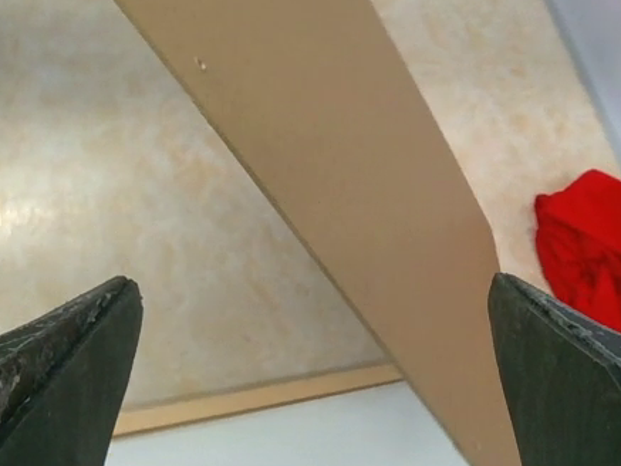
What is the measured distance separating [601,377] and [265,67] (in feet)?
0.540

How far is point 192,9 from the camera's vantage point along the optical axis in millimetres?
190

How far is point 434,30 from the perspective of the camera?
0.713 m

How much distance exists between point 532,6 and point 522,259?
36.3 centimetres

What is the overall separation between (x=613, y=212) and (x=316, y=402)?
0.338m

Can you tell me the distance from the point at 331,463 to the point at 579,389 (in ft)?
1.422

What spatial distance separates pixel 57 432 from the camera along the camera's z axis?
10.5 cm

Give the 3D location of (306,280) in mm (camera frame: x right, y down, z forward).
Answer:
(-3, 42, 554)

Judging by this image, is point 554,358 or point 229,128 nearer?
point 554,358

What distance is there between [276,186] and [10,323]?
369 millimetres

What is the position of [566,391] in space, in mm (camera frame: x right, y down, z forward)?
(43, 27, 103)

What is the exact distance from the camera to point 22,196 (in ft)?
1.703

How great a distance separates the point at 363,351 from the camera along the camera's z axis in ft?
1.781

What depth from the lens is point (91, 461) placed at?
12.1cm

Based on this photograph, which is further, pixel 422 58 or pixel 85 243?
pixel 422 58

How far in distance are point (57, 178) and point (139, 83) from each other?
0.406 feet

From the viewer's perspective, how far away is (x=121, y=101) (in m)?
0.575

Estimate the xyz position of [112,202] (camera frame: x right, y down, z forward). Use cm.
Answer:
(-17.1, -2.7, 53.8)

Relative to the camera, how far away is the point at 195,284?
0.528 meters

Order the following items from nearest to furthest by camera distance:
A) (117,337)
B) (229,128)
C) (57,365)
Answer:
(57,365) < (117,337) < (229,128)

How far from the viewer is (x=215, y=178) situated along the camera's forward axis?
1.872ft

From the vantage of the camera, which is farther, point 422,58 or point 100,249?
point 422,58

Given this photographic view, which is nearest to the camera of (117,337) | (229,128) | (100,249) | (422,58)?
(117,337)
